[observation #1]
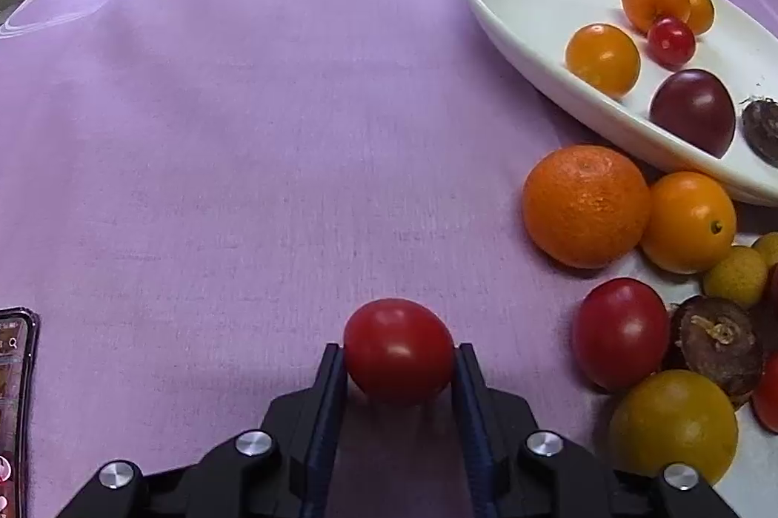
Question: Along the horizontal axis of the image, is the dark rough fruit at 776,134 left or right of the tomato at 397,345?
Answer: Right.

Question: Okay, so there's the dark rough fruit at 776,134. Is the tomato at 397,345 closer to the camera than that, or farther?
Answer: Closer.

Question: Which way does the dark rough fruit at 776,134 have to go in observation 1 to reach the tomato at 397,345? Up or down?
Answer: Down.

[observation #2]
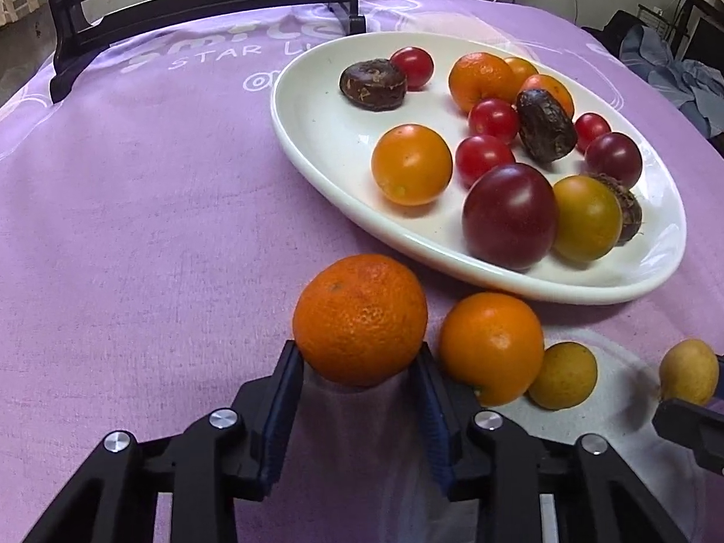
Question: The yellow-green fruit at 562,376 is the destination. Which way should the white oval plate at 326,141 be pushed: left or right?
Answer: Right.

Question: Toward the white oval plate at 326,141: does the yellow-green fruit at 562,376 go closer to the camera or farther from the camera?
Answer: Farther.

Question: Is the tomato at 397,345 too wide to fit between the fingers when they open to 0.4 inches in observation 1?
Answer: Yes.

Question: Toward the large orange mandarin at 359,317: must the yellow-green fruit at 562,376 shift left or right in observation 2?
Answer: Left.

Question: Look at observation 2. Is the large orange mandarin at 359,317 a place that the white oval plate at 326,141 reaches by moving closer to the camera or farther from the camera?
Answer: Closer.

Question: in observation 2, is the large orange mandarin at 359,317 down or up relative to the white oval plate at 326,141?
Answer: Down.

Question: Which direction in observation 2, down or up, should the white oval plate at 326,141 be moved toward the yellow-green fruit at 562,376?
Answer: Down.

